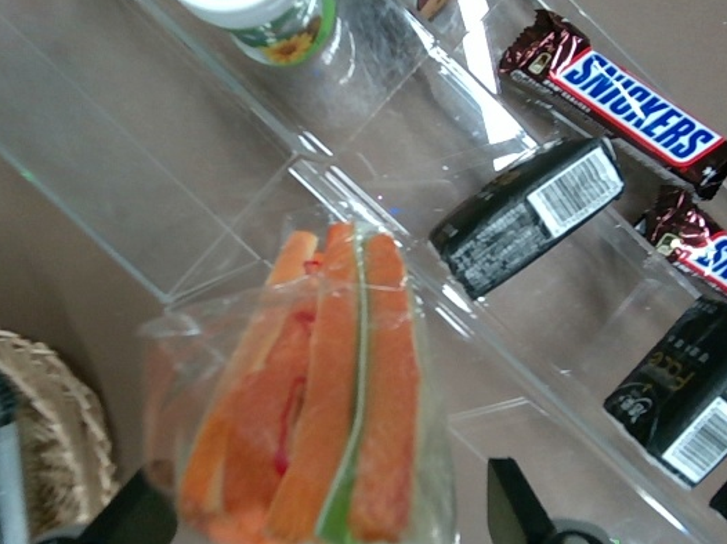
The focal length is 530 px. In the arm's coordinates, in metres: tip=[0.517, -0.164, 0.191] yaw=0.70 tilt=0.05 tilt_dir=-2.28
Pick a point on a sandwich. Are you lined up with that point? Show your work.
Sandwich: at (317, 413)
Where the gripper would land: (336, 463)
Offset right in the image ≈ 0.001 m
Offset up in the image ≈ 0.029 m
Image right, in the arm's axes = (cos(yaw), sin(yaw)) = (cos(0.70), sin(0.70)) = (0.765, 0.644)
Image up, in the arm's axes = (-sin(yaw), cos(yaw)) = (-0.644, 0.765)
Move = offset right * image right + offset up * image up = 0.001 * (0.765, 0.644) + 0.029 * (-0.644, 0.765) = (-0.018, 0.023) m
Target = tip + move = (0.517, -0.164) + (-0.018, 0.023) = (0.499, -0.141) m
Distance to move = sqrt((-0.018)^2 + 0.023^2) = 0.029 m
Lined up (within 0.02 m)? 0.029 >= 0.02, so no
